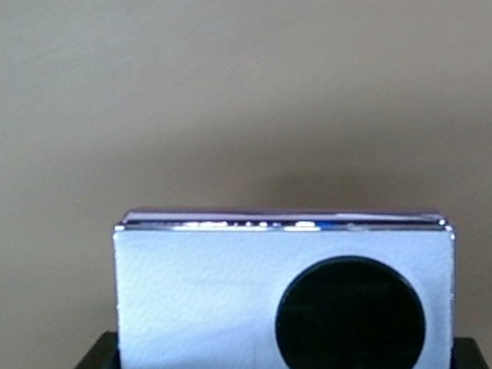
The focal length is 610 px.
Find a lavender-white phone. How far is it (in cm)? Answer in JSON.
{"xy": [286, 355], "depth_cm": 13.0}
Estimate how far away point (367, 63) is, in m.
0.248
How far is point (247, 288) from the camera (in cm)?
13.1
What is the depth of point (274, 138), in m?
0.243
